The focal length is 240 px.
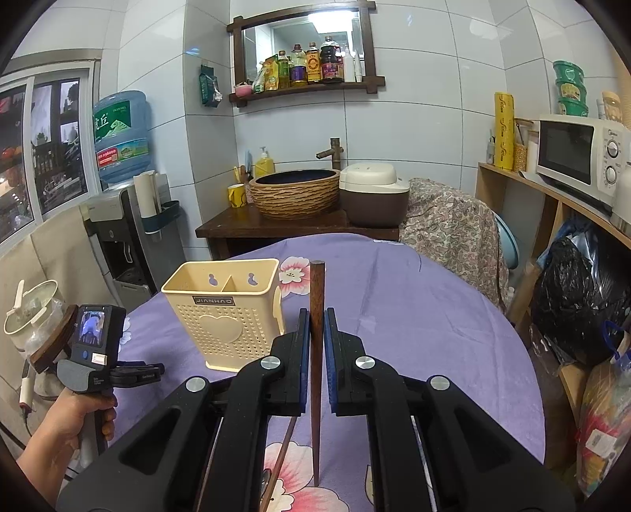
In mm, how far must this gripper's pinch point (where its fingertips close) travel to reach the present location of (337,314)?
299

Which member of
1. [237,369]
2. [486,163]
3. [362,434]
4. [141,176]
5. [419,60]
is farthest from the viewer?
[486,163]

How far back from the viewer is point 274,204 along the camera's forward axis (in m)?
0.846

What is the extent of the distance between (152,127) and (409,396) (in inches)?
47.87

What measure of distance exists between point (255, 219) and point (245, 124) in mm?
593

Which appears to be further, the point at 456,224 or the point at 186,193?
the point at 186,193

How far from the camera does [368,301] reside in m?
0.438

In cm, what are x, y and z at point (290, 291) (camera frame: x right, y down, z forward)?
(-5.2, 7.6, 48.8)

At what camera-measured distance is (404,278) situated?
0.489 metres

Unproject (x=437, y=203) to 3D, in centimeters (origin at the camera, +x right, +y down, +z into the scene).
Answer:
(40.2, -16.7, 71.6)

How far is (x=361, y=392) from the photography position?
64 mm

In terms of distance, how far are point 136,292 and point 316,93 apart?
1.252 meters

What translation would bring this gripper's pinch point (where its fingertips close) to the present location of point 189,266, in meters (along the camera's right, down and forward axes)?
(-0.176, -0.020, 0.174)

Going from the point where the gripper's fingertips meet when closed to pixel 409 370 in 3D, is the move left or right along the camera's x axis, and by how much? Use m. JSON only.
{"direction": "right", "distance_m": 0.132}

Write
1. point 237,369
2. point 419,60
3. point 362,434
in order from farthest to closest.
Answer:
point 419,60
point 237,369
point 362,434

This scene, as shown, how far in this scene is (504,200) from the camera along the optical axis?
39.35 inches

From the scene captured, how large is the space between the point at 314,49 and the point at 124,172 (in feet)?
3.240

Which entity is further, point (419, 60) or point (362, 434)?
point (419, 60)

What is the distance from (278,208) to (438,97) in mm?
933

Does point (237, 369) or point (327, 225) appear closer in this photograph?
point (237, 369)

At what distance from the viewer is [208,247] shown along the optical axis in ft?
3.357

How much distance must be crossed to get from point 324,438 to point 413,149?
1181mm

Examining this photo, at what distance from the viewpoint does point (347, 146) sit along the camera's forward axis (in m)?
1.093

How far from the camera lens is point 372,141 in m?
1.057

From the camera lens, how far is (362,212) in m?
0.747

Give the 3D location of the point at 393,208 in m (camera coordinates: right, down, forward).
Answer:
(0.241, -0.143, 0.717)

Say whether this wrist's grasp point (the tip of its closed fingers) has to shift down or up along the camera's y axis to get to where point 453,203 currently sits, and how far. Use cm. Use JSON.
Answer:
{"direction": "up", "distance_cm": 19.8}
